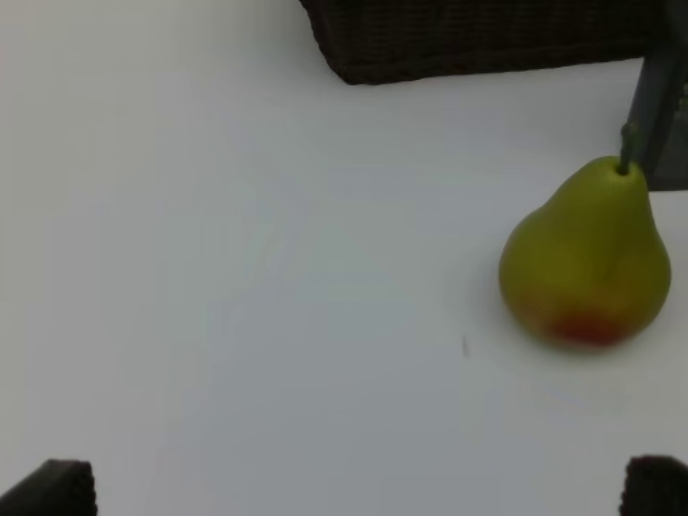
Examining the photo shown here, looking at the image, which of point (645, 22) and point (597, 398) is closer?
point (597, 398)

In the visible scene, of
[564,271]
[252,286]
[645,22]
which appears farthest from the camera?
[645,22]

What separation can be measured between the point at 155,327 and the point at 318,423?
0.300ft

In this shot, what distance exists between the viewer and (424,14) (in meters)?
0.458

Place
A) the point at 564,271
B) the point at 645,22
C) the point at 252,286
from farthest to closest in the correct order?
the point at 645,22 > the point at 252,286 > the point at 564,271

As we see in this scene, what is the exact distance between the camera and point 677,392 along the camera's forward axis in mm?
356

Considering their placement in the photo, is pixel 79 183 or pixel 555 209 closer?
pixel 555 209

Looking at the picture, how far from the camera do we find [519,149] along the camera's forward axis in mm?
451

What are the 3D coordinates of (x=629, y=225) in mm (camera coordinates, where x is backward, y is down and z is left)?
(-318, -12, -108)

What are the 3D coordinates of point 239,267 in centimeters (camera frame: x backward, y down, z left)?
(-40.2, 0.5, 5.1)

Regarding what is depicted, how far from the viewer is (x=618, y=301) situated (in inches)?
13.21

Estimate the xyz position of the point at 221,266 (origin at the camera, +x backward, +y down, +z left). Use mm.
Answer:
(-402, 4, 60)

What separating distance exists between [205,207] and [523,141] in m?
0.177

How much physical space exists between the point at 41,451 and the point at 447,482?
0.169 m

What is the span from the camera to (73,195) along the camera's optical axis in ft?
1.424

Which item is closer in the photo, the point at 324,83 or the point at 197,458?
the point at 197,458

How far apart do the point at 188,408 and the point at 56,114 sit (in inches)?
8.51

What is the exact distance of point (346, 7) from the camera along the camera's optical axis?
17.48 inches

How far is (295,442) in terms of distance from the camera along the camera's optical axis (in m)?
0.343

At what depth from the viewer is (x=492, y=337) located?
1.227 ft

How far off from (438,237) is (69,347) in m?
0.183

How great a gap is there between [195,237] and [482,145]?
0.164 metres

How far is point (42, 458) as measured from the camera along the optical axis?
34.0 centimetres
